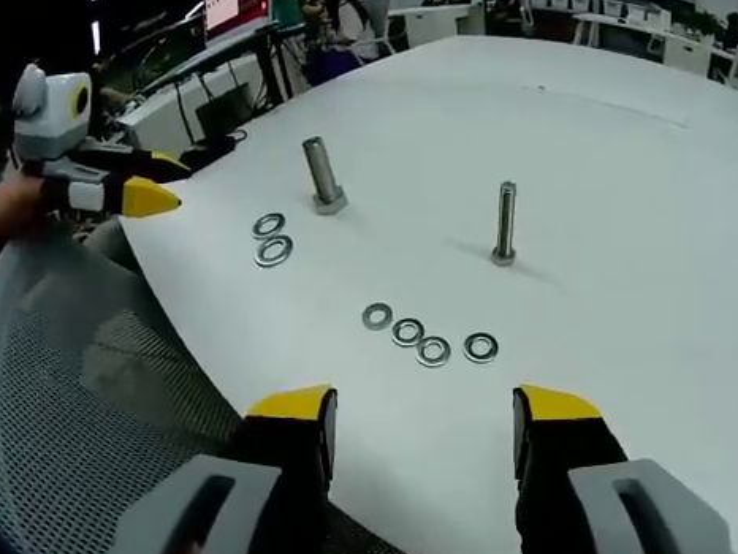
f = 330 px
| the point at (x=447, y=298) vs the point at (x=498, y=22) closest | the point at (x=447, y=298) |
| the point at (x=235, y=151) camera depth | 498mm |
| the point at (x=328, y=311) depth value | 227mm |
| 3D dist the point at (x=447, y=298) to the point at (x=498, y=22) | 4894mm |
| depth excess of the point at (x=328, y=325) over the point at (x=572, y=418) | 140mm |
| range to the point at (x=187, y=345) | 233mm |
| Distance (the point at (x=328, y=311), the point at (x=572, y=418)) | 172mm |
